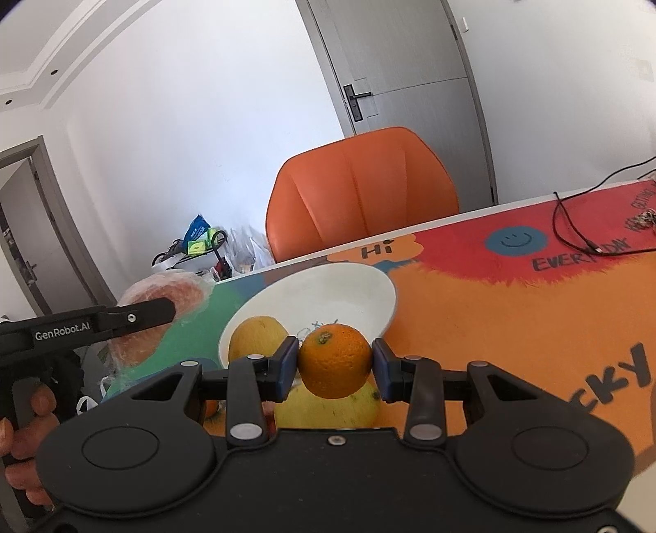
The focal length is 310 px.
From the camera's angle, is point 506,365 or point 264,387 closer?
point 264,387

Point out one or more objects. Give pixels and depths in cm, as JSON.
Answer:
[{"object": "round orange", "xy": [334, 361], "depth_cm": 11.4}]

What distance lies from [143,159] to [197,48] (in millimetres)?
897

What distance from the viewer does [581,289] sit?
253mm

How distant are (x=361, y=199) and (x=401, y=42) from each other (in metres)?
1.365

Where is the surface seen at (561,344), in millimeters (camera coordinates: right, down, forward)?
(201, 66, 212)

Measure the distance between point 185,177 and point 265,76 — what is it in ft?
2.915

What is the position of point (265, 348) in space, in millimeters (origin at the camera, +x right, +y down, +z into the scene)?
(-64, 70, 266)

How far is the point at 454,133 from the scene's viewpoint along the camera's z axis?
5.440 feet

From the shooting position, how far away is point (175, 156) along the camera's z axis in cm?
181.7

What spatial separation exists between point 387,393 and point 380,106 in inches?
72.67

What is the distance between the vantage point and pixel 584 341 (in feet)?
0.660

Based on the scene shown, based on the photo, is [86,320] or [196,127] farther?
[196,127]

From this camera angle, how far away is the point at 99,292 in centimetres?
218.1

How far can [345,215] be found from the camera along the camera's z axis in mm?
772

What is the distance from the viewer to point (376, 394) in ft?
0.684

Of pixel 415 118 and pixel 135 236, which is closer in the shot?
pixel 415 118

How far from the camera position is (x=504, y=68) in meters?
1.044
